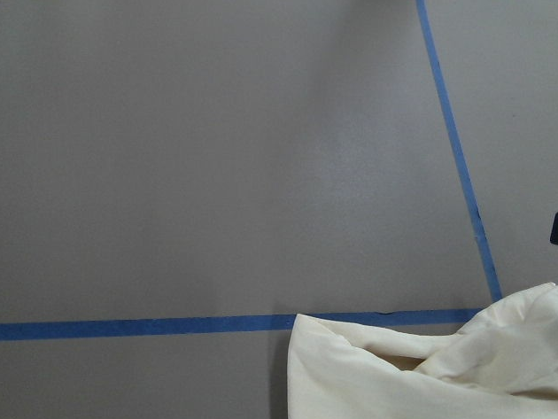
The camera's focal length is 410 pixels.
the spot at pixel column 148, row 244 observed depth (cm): 28.0
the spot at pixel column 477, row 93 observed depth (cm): 40.1
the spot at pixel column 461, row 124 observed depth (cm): 38.1
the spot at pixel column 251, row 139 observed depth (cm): 32.9
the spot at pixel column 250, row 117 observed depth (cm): 33.7
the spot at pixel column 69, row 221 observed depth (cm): 27.6
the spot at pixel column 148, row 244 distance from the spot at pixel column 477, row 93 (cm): 33.6
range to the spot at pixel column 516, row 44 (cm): 44.0
